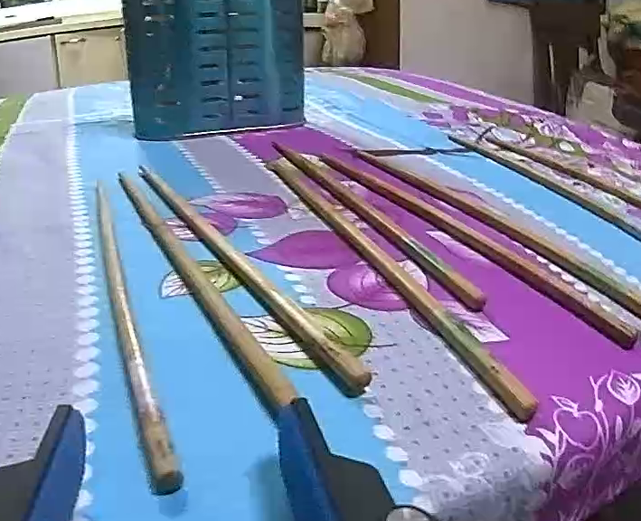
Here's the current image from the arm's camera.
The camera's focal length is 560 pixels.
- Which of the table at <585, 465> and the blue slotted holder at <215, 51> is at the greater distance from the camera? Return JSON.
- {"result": "blue slotted holder"}
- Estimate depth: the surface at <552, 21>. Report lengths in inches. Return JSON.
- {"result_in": 69.0}
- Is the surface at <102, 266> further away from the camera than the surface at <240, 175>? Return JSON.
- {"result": false}
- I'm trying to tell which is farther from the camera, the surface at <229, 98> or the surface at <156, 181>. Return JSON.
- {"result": "surface at <229, 98>"}
